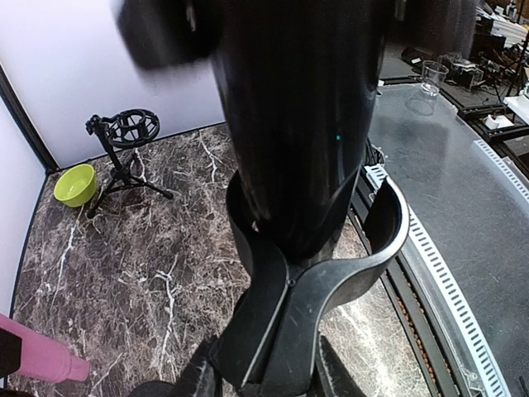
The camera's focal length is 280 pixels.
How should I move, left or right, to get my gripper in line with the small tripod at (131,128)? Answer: Left.
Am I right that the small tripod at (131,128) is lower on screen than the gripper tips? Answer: No.
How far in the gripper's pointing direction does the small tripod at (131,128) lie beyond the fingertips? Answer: 37.8 cm.
